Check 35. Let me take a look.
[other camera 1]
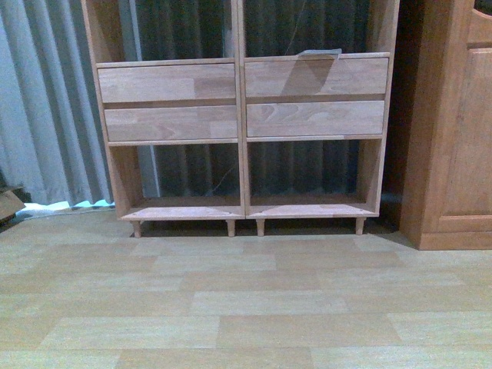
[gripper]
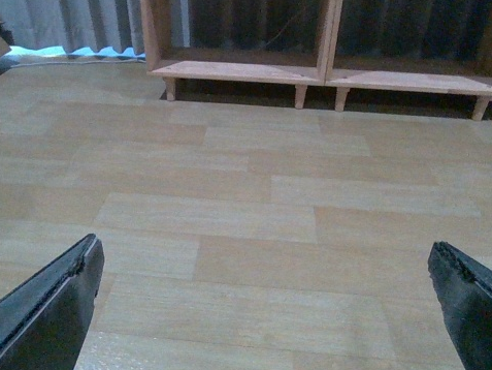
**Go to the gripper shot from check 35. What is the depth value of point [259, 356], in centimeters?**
Its depth is about 65.3cm.

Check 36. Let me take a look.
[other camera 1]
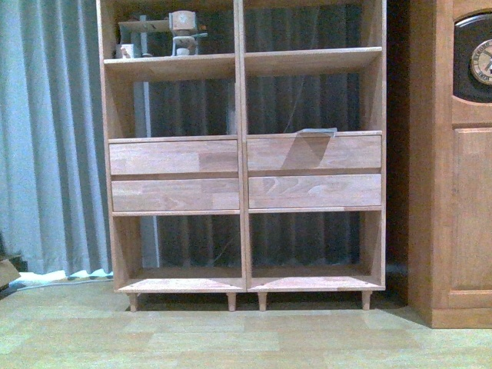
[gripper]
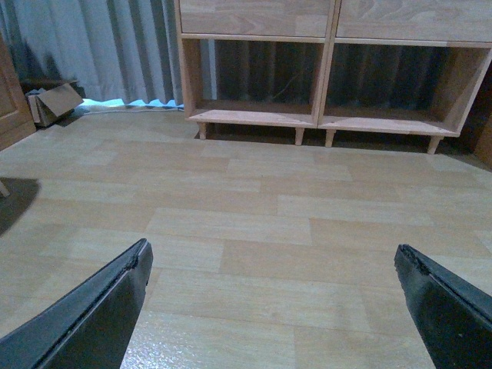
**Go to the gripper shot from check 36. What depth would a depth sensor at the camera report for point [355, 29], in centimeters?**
Close to 113.8cm.

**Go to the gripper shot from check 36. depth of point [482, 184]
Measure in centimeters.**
116.8cm or so.

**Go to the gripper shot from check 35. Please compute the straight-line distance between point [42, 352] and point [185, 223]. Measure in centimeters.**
Approximately 83.0cm.

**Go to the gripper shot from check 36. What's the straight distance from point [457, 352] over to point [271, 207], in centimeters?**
Around 92.5cm.

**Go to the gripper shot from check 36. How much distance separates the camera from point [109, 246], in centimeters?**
It's roughly 82.9cm from the lens.

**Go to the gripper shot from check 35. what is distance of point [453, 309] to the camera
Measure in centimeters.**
It's 9.5cm away.

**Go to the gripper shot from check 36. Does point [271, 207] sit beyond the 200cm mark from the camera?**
no

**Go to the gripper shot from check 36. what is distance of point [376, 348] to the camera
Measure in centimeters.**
Estimated at 60.5cm.

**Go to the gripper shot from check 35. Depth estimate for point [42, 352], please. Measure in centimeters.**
Looks like 7.5cm.

